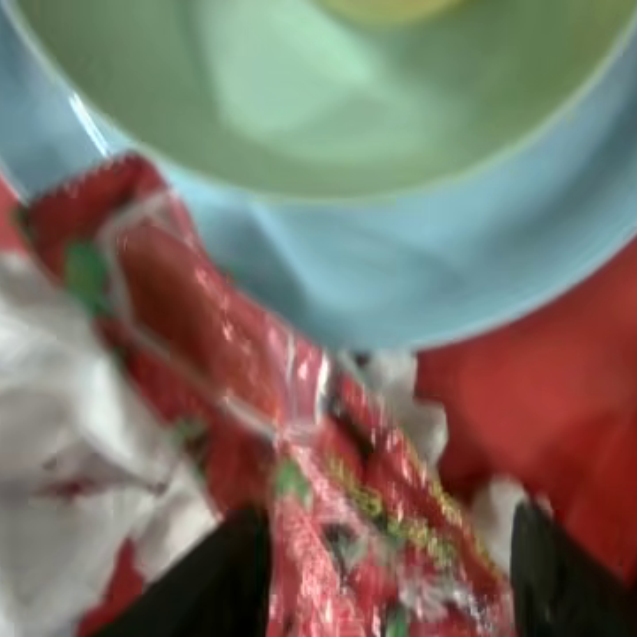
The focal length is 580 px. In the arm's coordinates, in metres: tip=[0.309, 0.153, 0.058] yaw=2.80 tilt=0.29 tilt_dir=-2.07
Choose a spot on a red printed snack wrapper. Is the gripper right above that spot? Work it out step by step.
Red printed snack wrapper: pixel (386, 574)
Going straight down, the gripper lands at: (385, 465)
Error right in the image ~ 0.000 m
Error up in the image ~ -0.024 m
Image right, in the arm's axes = (cos(yaw), sin(yaw)) = (cos(2.80), sin(2.80)) = (-0.942, 0.335)
Image up, in the arm's axes = (-sin(yaw), cos(yaw)) = (-0.335, -0.942)
Move = error right * image right + error up * image up = 0.000 * (-0.942, 0.335) + (-0.024) * (-0.335, -0.942) = (0.008, 0.023) m
New position = tip + move = (0.309, 0.153) + (0.008, 0.023) = (0.317, 0.176) m
Distance to move = sqrt(0.008**2 + 0.023**2) = 0.024 m
Lined up (within 0.02 m)? 0.024 >= 0.02, so no
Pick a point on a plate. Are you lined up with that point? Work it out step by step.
Plate: pixel (437, 292)
Going straight down, the gripper lands at: (385, 465)
Error right in the image ~ 0.014 m
Error up in the image ~ 0.033 m
Image right, in the arm's axes = (cos(yaw), sin(yaw)) = (cos(2.80), sin(2.80)) = (-0.942, 0.335)
Image up, in the arm's axes = (-sin(yaw), cos(yaw)) = (-0.335, -0.942)
Move = error right * image right + error up * image up = 0.014 * (-0.942, 0.335) + 0.033 * (-0.335, -0.942) = (-0.024, -0.026) m
New position = tip + move = (0.309, 0.153) + (-0.024, -0.026) = (0.285, 0.127) m
Distance to move = sqrt((-0.024)**2 + (-0.026)**2) = 0.035 m
Lined up (within 0.02 m)? 0.035 >= 0.02, so no
